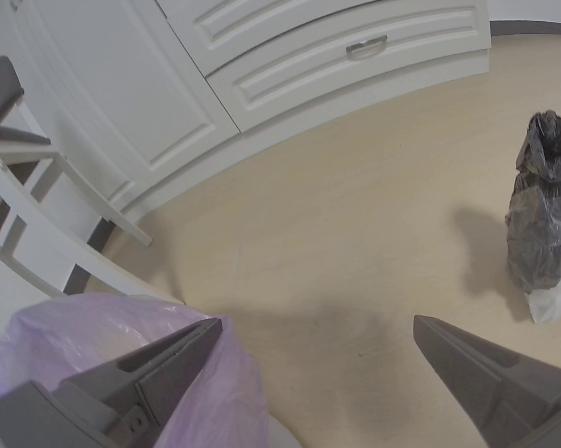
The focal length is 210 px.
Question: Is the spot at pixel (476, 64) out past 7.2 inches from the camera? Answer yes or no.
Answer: yes

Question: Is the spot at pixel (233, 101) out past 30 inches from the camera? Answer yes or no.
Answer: no

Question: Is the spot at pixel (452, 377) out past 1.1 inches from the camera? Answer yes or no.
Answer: yes

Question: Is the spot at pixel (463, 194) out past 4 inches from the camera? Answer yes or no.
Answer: yes

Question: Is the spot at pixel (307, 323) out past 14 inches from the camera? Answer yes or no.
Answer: no

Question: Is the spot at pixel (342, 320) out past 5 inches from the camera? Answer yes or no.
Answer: yes

